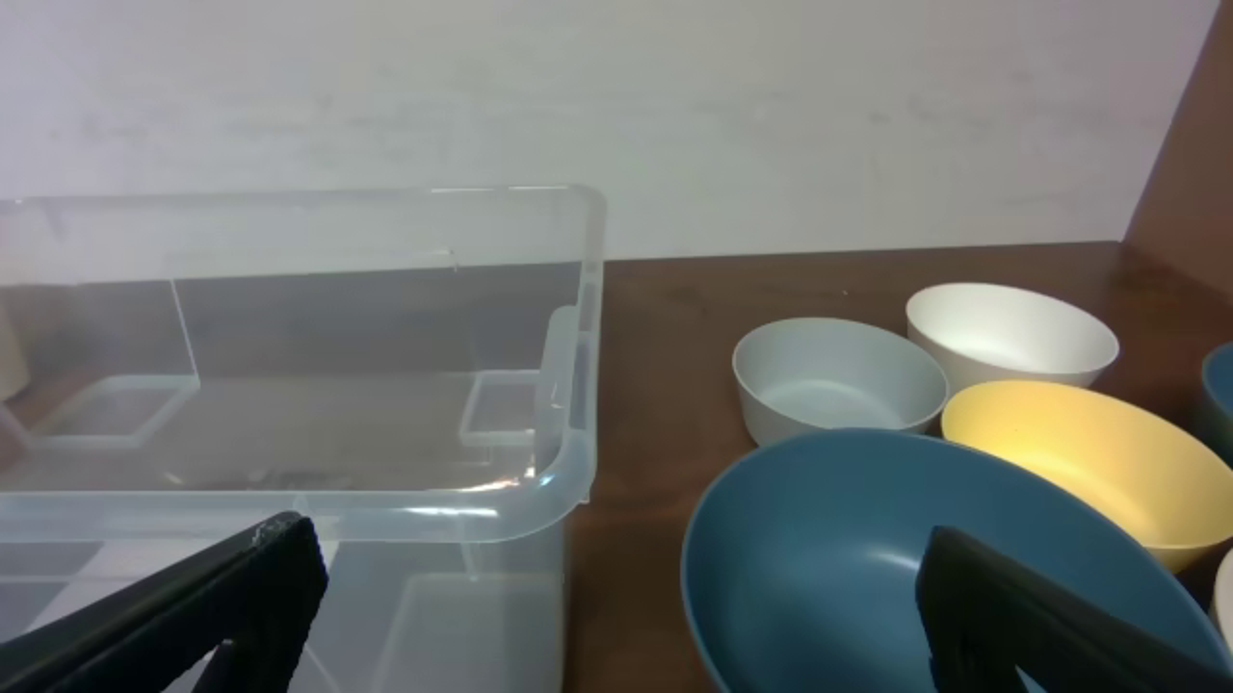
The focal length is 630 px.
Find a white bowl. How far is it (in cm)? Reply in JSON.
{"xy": [998, 333], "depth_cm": 44.8}
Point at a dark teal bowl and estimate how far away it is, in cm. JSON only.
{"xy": [819, 513], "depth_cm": 28.7}
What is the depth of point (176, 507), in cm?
17.3
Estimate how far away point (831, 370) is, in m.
0.418
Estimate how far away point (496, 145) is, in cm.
54.0
